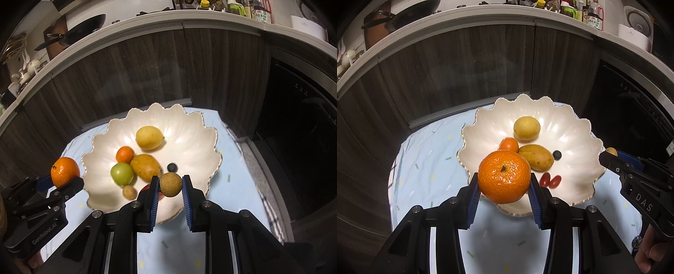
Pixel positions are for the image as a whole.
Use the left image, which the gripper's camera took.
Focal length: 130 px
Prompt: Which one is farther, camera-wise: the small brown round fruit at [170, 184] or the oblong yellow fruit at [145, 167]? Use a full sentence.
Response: Of the small brown round fruit at [170, 184] and the oblong yellow fruit at [145, 167], the one sitting further away is the oblong yellow fruit.

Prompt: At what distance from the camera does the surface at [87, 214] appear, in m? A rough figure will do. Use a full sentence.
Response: The surface at [87, 214] has a depth from the camera of 0.22 m.

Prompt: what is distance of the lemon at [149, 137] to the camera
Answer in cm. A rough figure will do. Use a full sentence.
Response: The camera sees the lemon at [149, 137] at a depth of 27 cm.

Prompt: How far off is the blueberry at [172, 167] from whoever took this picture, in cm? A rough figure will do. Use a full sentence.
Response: From the viewpoint of this photo, the blueberry at [172, 167] is 26 cm away.

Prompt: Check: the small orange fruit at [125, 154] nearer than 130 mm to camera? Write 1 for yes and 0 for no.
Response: 0

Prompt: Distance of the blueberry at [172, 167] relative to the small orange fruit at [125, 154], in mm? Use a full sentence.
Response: Measured point to point, the small orange fruit at [125, 154] and the blueberry at [172, 167] are 104 mm apart.

